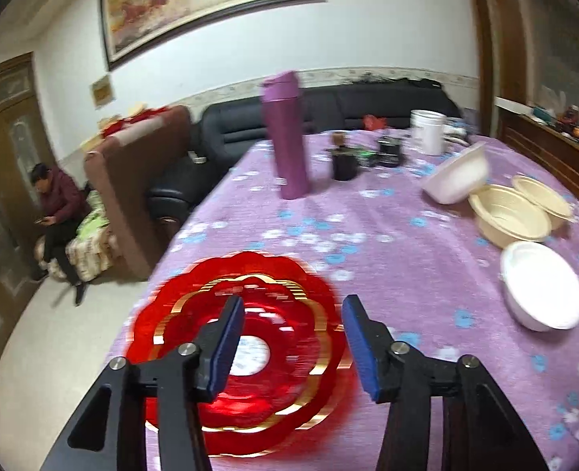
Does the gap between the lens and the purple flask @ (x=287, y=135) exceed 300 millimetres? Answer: Yes.
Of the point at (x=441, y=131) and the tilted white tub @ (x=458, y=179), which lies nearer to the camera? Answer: The tilted white tub @ (x=458, y=179).
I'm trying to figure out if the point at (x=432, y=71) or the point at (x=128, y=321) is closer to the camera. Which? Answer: The point at (x=128, y=321).
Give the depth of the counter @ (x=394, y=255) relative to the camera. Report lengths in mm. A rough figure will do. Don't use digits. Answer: Two hundred ninety-two millimetres.
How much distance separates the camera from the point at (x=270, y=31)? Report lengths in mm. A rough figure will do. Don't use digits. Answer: One thousand two hundred ninety-three millimetres.
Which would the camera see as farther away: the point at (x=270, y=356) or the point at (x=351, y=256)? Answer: The point at (x=351, y=256).
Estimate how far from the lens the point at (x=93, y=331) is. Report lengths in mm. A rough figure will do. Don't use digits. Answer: One thousand one hundred thirty-three millimetres.
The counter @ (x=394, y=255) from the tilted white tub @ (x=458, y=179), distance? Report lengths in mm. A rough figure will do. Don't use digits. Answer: One hundred fifty-four millimetres.
